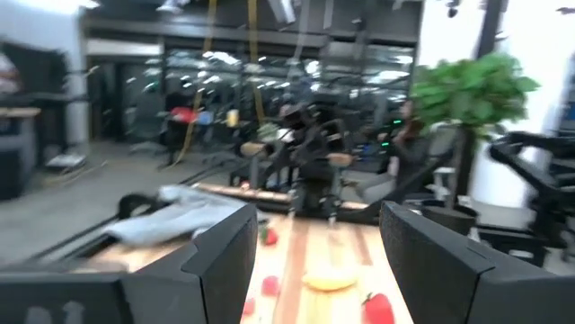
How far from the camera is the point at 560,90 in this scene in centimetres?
315.7

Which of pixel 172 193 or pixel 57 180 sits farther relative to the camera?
pixel 57 180

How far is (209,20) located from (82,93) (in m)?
2.230

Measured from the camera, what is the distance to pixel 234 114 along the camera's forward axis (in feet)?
15.330

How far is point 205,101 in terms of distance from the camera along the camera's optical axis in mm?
4798

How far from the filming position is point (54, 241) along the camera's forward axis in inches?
85.56

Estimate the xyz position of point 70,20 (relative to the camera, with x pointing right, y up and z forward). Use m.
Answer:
(-3.244, 2.131, 4.244)

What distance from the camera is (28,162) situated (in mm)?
3187

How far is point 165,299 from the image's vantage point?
45 mm

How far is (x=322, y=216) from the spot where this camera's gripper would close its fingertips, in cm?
68.3

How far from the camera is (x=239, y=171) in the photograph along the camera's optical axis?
2837 mm

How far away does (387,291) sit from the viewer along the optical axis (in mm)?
483

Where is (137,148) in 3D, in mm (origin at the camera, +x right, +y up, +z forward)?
(-2743, 286, 5174)

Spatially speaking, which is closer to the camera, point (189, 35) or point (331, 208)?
point (331, 208)

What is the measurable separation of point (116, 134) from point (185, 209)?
529.8cm

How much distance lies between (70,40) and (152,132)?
68.19 inches

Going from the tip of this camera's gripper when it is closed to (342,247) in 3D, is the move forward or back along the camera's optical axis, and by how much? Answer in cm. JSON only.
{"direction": "forward", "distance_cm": 51.8}

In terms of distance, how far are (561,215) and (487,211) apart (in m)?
3.710

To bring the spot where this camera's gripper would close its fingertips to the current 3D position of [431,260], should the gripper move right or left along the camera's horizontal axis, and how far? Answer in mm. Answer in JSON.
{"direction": "right", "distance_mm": 25}

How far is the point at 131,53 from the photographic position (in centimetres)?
483.2

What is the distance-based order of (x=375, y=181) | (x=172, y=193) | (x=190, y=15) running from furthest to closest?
(x=190, y=15) > (x=375, y=181) > (x=172, y=193)

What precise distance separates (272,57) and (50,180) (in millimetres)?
3401

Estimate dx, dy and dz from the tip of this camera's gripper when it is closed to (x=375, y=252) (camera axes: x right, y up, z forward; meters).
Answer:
(0.171, -0.168, 0.514)

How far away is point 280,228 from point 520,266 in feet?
2.148

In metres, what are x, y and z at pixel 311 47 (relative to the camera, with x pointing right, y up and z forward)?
(0.323, 1.824, 4.505)

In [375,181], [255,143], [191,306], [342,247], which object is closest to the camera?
[191,306]
